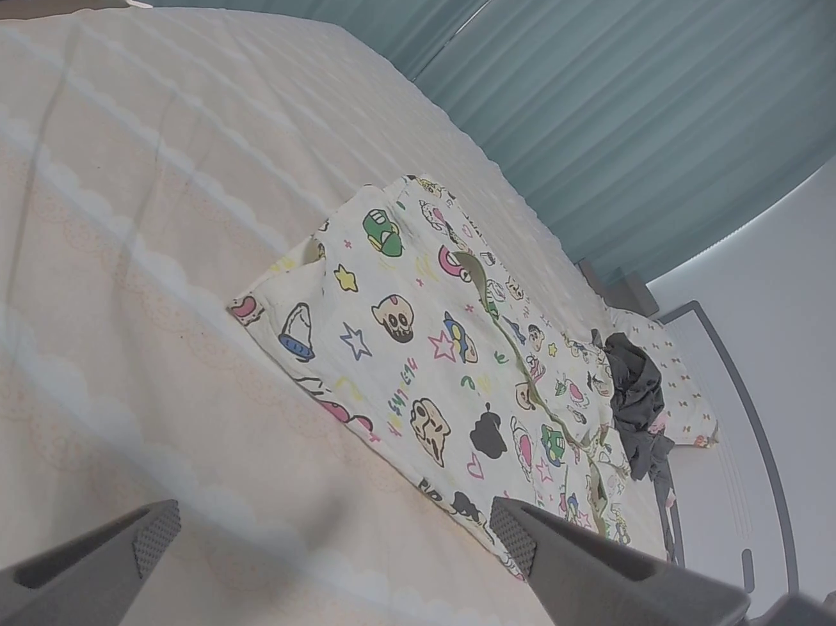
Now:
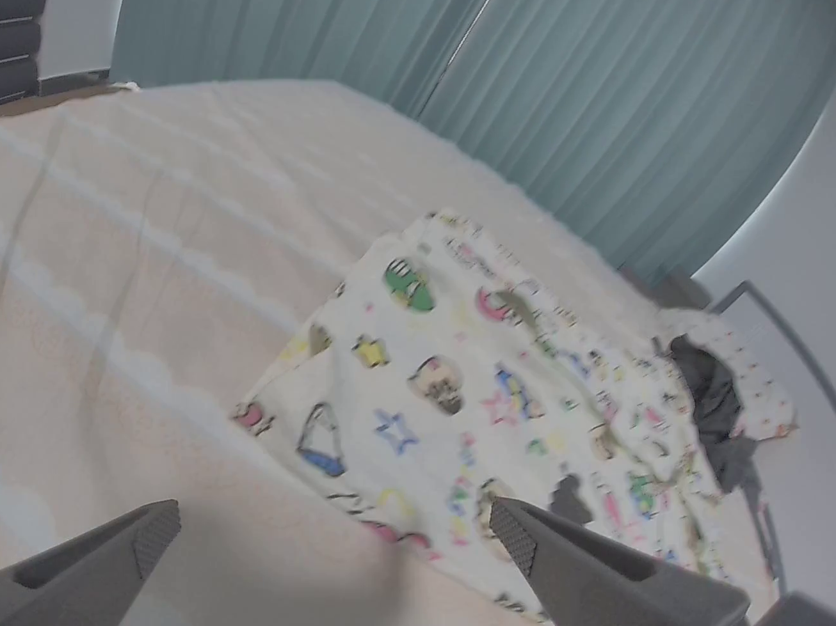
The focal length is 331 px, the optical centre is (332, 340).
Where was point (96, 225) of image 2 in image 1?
[117, 138]
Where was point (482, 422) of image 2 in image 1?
[425, 354]
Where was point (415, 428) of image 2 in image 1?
[370, 345]
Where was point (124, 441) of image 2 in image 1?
[148, 322]
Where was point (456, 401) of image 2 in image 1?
[407, 333]
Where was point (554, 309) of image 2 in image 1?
[506, 282]
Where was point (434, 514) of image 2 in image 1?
[377, 408]
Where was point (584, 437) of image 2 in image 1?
[510, 387]
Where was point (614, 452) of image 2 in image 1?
[534, 406]
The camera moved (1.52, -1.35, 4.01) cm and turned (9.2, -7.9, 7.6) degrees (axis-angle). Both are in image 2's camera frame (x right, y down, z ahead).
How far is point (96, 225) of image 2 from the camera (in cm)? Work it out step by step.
Match in image 1: (117, 138)
Lens distortion: too large to triangulate
Estimated depth ≈ 17.5 cm
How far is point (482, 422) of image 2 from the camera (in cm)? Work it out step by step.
Match in image 1: (425, 354)
Lens distortion: too large to triangulate
Estimated depth ≈ 19.9 cm
